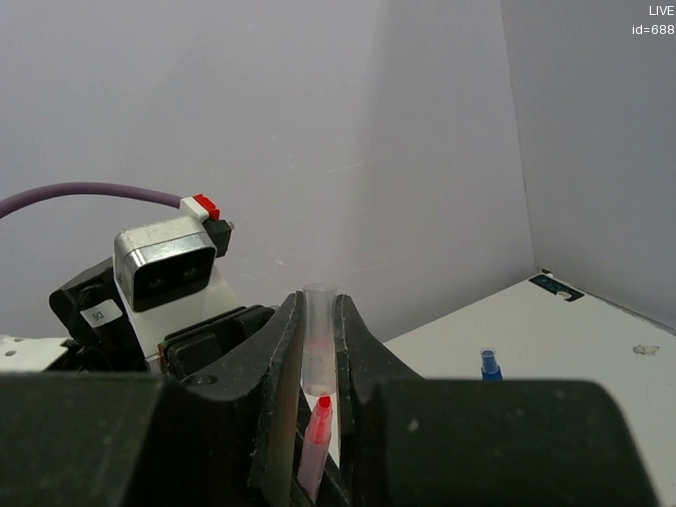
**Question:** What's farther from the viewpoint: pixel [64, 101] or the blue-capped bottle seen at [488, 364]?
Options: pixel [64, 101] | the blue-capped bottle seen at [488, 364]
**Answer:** pixel [64, 101]

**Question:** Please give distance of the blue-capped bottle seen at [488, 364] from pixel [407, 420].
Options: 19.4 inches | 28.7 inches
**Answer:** 19.4 inches

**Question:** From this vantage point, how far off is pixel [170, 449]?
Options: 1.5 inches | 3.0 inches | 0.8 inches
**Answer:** 1.5 inches

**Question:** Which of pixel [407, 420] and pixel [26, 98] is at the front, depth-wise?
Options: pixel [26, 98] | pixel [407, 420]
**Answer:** pixel [407, 420]

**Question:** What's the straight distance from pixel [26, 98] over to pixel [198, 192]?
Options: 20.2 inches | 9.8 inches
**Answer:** 9.8 inches

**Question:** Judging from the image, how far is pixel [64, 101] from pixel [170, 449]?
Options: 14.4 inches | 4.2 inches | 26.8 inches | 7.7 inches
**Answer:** 26.8 inches

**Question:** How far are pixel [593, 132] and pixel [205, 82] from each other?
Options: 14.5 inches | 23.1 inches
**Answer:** 23.1 inches

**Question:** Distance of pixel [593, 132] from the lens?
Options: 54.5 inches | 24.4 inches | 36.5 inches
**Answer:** 24.4 inches

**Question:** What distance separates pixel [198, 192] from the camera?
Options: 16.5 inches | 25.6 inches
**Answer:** 25.6 inches

